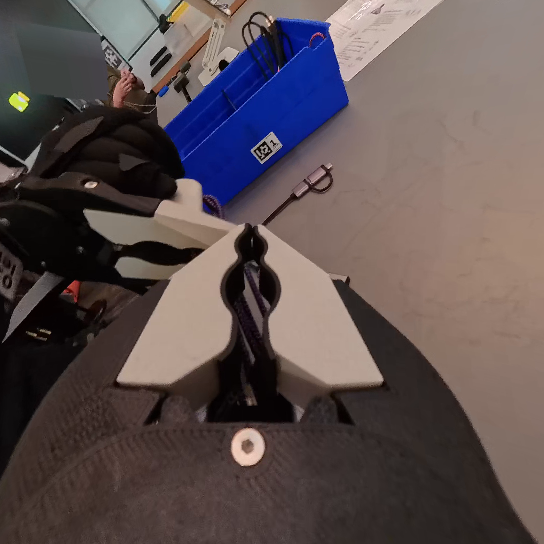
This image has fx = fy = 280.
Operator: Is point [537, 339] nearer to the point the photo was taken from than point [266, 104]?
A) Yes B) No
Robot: A
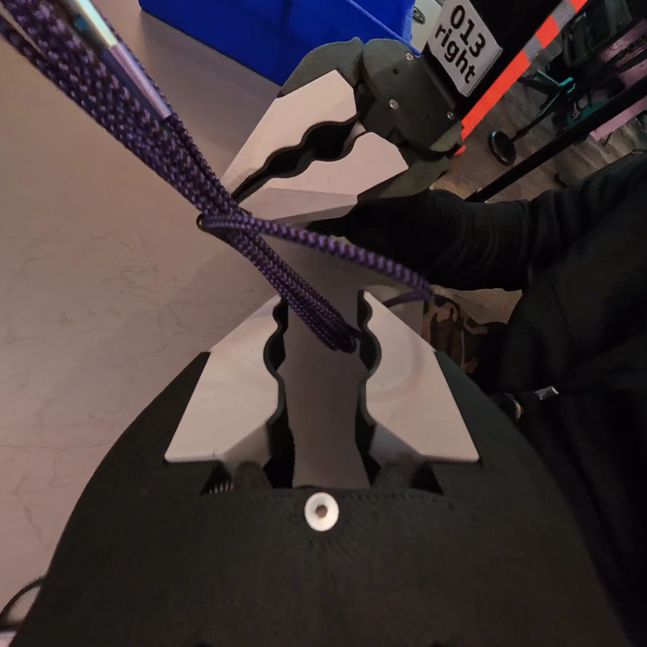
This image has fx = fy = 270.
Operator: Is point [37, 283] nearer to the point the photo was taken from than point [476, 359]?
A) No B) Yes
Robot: B
